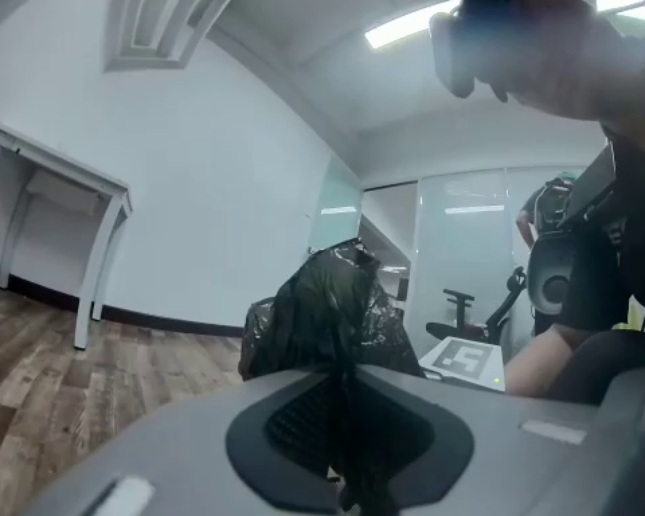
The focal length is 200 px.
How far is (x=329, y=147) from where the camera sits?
274.6 centimetres

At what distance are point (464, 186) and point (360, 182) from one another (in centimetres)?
164.7

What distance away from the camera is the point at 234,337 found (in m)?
1.726

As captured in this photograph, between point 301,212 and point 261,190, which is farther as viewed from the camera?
point 301,212

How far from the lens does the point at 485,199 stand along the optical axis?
196.9 centimetres

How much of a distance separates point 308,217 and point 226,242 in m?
1.061

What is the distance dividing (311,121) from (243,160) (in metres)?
1.372

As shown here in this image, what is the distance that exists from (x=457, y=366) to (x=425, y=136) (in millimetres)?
3455

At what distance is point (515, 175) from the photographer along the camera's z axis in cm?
175.9

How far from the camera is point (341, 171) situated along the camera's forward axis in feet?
9.652

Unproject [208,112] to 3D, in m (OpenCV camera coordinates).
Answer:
(-1.042, -1.319, 1.504)

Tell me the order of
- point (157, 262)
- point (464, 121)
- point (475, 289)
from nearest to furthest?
point (157, 262) < point (475, 289) < point (464, 121)

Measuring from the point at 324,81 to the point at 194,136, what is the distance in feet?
6.889

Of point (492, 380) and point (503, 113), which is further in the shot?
point (503, 113)

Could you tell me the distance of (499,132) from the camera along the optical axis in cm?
190.7

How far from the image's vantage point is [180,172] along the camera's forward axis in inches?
55.22

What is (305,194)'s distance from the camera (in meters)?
2.421

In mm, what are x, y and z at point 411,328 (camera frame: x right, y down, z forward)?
(1062, 846, 2202)

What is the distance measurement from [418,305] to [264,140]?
254.9 centimetres

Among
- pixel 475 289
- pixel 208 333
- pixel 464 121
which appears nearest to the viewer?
pixel 208 333

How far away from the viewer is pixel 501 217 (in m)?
1.806

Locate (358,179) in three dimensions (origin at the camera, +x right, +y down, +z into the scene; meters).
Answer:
(0.586, -1.331, 3.263)
